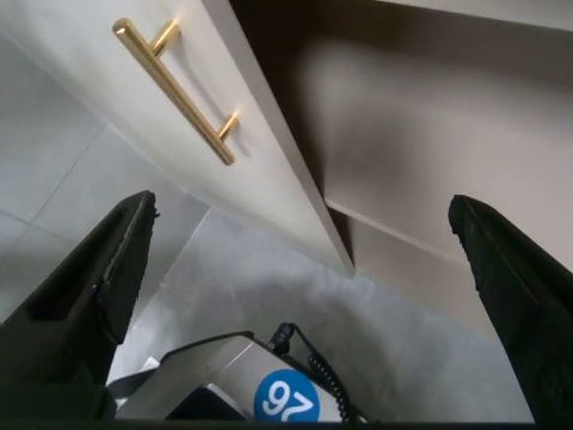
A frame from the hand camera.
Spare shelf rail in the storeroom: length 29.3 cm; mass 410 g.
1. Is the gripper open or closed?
The gripper is open.
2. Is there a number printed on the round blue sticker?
Yes, there is.
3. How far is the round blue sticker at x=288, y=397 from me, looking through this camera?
Maybe 56.4 cm.
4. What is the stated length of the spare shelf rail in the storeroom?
The stated length of the spare shelf rail is 29.3 cm.
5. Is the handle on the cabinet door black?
No, it is gold-coloured.
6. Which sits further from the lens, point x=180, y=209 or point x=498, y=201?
Point x=180, y=209 is further.
